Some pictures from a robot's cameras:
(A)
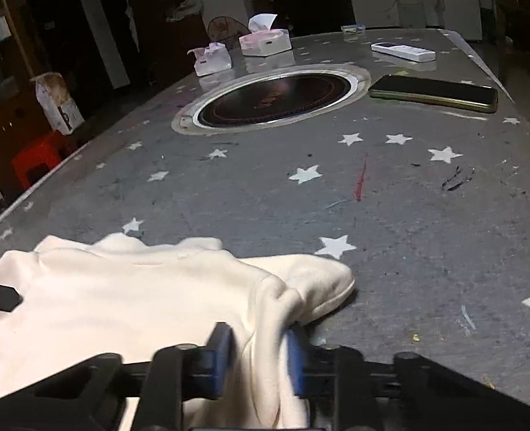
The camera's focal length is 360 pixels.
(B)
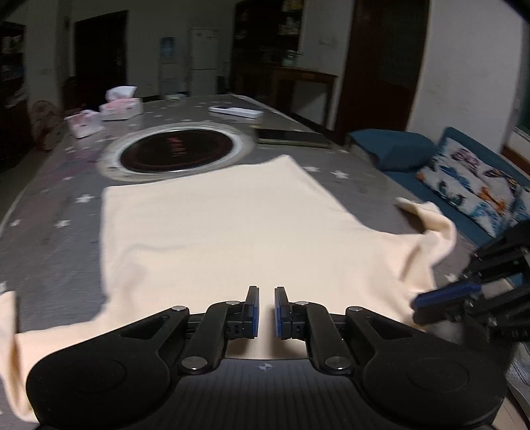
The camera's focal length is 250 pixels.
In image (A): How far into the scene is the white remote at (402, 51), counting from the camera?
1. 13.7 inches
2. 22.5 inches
2.

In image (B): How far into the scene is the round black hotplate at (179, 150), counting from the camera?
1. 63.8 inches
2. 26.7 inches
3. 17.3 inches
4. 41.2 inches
3.

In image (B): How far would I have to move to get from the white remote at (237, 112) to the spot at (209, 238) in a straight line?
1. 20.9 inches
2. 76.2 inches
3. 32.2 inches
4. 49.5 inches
1.

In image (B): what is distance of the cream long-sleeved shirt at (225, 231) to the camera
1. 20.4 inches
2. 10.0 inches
2.

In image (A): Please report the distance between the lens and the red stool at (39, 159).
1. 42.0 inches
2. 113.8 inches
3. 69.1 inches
3.

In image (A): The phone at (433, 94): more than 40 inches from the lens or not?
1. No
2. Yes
1.

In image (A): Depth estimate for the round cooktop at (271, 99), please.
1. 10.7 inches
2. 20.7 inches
2.

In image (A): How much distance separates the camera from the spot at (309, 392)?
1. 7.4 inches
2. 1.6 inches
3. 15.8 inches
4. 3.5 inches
4.

